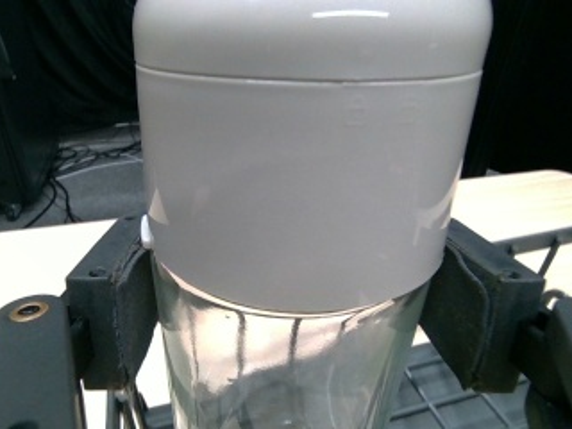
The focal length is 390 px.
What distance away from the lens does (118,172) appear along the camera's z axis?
182.2 centimetres

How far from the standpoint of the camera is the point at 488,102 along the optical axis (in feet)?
4.395

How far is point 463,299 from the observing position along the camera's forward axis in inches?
3.17

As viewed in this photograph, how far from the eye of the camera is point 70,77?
71.58 inches

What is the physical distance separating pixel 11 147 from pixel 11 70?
0.260 meters

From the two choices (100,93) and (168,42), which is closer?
(168,42)

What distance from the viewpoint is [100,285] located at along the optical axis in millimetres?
66

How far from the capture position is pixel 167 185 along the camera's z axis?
0.061 meters

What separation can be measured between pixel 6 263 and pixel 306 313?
34.2cm

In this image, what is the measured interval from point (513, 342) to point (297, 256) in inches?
1.87

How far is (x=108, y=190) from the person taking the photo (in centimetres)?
167.6

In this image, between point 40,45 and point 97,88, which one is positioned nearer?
point 40,45

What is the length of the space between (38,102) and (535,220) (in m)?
1.866

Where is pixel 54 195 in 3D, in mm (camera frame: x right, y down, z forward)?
(-1000, -81, 1583)

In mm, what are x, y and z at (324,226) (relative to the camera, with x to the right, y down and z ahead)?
(5, 2, 56)

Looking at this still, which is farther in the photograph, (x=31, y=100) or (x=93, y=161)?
(x=93, y=161)

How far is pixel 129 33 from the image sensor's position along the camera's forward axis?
1.809m
